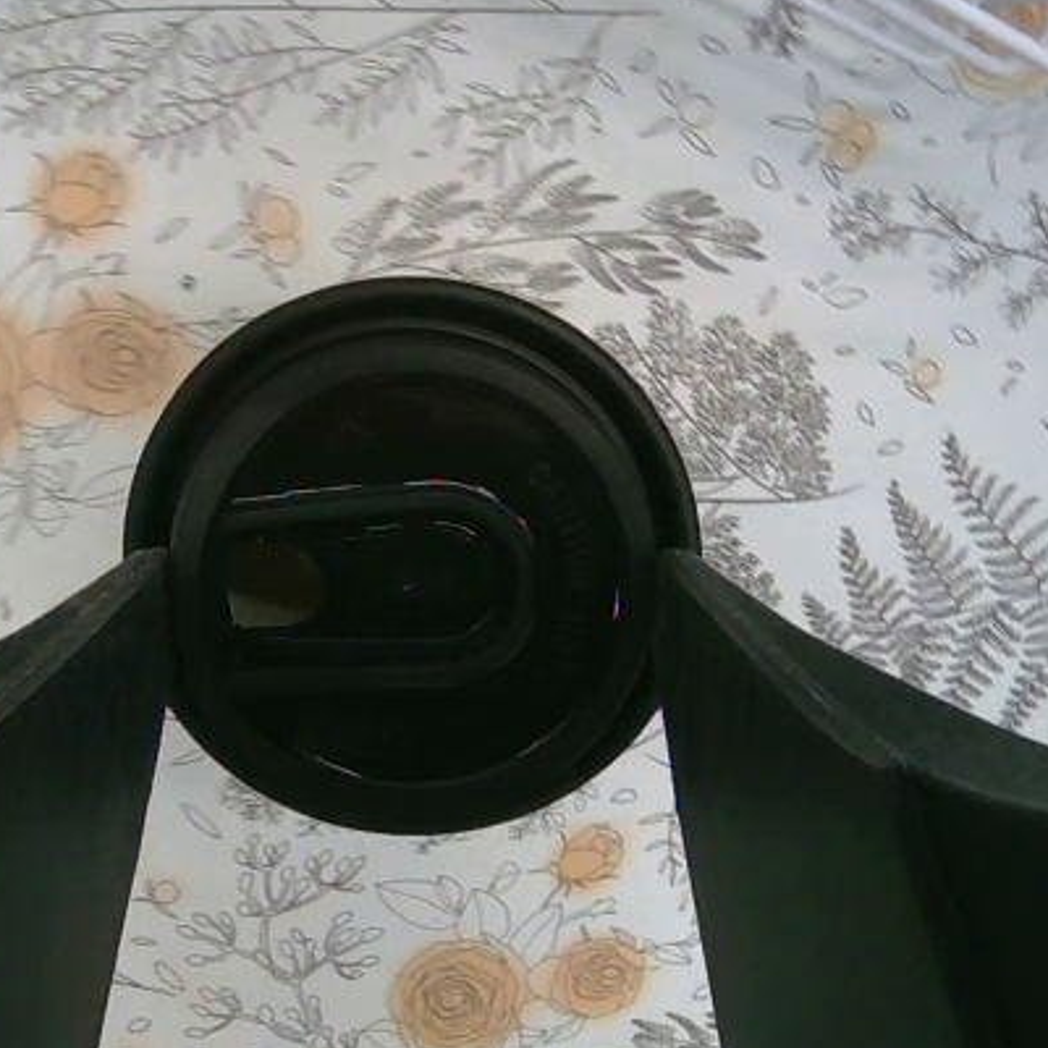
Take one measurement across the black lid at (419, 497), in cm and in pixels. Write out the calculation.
Real size: about 8.2 cm
Endpoints: (337, 820), (473, 286)
Size in the image = sqrt((473 - 337)^2 + (820 - 286)^2) = 551 px
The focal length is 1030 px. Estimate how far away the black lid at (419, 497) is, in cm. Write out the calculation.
Distance from the camera = focal length * real size / size in the image = 1030 * 8.2 / 551 = 15.3 cm
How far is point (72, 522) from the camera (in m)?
0.254
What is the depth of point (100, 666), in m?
0.108
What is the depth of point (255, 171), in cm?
24.3
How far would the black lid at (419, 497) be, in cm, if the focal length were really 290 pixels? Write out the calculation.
Distance from the camera = focal length * real size / size in the image = 290 * 8.2 / 551 = 4.3 cm
